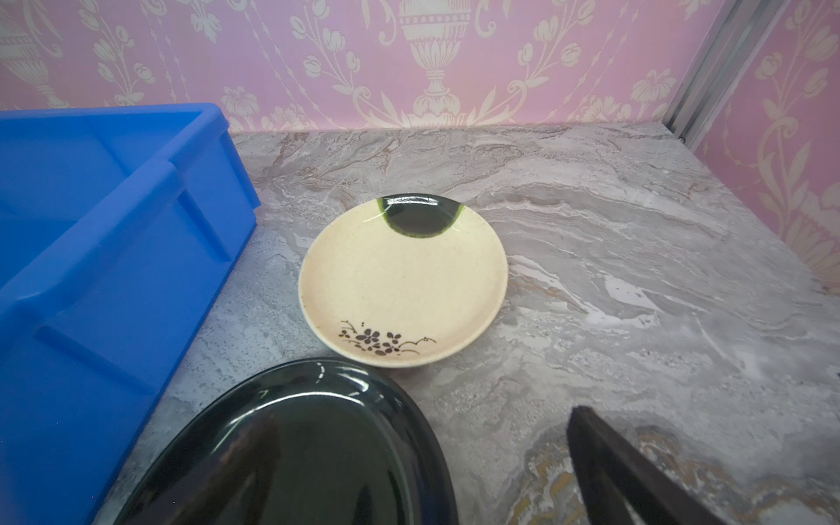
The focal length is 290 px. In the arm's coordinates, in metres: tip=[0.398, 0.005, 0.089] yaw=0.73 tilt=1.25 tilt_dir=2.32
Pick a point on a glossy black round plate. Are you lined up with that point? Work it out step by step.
Glossy black round plate: pixel (309, 453)
Where the gripper would land, going straight down: (427, 470)
Error right in the picture ≈ -0.062 m
Error up in the picture ≈ 0.009 m
Picture right, in the arm's axes = (cos(yaw), sin(yaw)) = (cos(0.73), sin(0.73)) = (0.745, 0.667)
Picture up, in the arm's axes = (-sin(yaw), cos(yaw)) = (-0.667, 0.745)
Move = error right × picture right + error up × picture up = -0.062 × (0.745, 0.667) + 0.009 × (-0.667, 0.745) = (-0.052, -0.035) m
Target = tip + move = (0.398, 0.005) + (-0.052, -0.035) = (0.346, -0.030) m
Length of the move = √((-0.052)² + (-0.035)²) = 0.063 m
Lined up (within 0.02 m)? 0.063 ≥ 0.02, so no
